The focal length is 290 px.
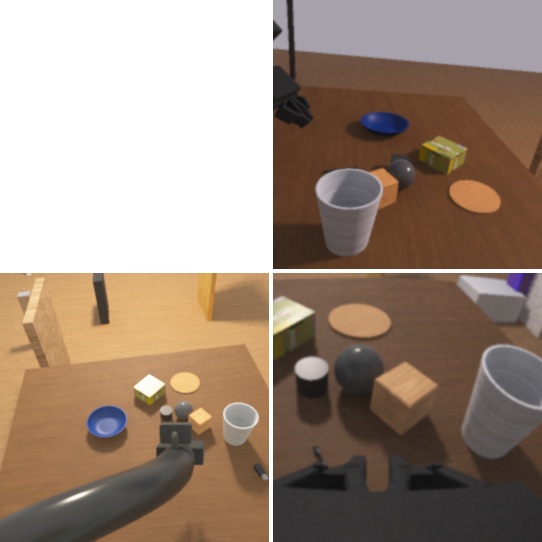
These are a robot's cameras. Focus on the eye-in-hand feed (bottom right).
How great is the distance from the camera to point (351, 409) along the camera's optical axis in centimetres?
31.4

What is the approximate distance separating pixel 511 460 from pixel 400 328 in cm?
26.3

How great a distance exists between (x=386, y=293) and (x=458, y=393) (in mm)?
270

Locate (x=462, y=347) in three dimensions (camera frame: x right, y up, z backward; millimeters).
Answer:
(87, 93, -441)

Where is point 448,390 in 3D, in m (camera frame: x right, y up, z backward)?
(0.053, 0.021, -0.367)

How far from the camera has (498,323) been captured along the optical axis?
223.5 centimetres

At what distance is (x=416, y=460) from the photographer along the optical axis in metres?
0.29

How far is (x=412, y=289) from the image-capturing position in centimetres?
55.1

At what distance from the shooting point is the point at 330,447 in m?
0.28

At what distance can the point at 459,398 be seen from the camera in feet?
1.19

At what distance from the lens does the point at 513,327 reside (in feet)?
7.37

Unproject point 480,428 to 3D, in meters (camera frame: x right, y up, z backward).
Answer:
(0.073, -0.021, -0.280)

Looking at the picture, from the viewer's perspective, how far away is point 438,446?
30.6cm

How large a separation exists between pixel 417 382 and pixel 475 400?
0.06 metres

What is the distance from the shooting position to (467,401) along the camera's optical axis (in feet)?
1.18
